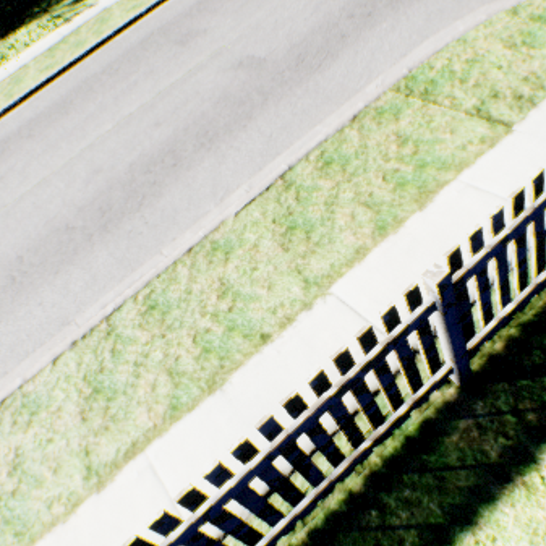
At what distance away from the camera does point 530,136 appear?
17.2 feet

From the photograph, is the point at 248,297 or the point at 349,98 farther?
the point at 349,98

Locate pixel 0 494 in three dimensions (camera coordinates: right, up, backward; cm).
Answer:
(-258, -213, -492)

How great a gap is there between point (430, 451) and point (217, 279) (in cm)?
295

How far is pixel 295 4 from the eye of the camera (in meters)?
10.1

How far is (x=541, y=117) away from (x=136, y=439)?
514 centimetres

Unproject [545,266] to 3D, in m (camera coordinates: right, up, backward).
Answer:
(2.11, 0.04, -3.94)

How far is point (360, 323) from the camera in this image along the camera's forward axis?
457cm

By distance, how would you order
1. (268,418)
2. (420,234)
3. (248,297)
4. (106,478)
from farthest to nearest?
(248,297) → (420,234) → (106,478) → (268,418)

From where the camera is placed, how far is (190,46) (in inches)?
427

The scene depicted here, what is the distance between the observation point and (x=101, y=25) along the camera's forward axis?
13968 millimetres

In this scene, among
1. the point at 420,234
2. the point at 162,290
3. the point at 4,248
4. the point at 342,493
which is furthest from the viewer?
the point at 4,248

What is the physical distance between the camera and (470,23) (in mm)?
7228

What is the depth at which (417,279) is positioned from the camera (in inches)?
183

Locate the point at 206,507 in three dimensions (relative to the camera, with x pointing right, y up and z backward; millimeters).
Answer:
(-374, -1350, -2893)

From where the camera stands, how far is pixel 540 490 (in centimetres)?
324

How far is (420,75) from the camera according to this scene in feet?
22.1

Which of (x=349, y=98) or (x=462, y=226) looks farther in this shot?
(x=349, y=98)

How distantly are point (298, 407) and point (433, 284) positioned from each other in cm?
109

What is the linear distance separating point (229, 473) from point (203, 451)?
59.4 inches

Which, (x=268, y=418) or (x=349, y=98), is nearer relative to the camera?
(x=268, y=418)

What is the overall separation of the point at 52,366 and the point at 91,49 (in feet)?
32.3

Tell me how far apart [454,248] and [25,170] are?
9.11m
